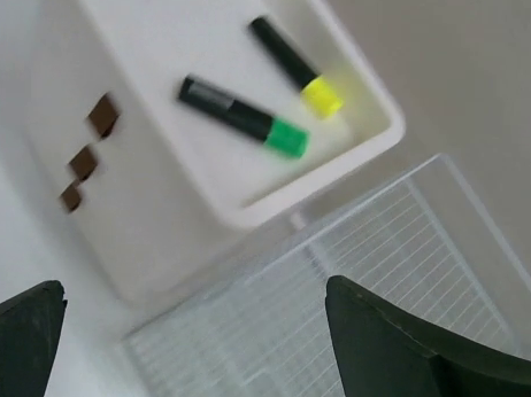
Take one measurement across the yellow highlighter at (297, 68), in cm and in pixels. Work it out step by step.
Real size ≈ 10.5 cm
Edges: (256, 19), (334, 113)
Size in the image = sqrt((334 - 256)^2 + (113 - 19)^2) = 122 px
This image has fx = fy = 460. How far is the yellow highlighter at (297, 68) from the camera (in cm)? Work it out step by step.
Depth = focal length * real size / size in the image = 460 * 10.5 / 122 = 39.6 cm
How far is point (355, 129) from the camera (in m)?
0.390
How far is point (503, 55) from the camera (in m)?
0.413
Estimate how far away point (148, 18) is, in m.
0.350
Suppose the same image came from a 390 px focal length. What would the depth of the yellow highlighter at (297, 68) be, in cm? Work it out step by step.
Depth = focal length * real size / size in the image = 390 * 10.5 / 122 = 33.6 cm
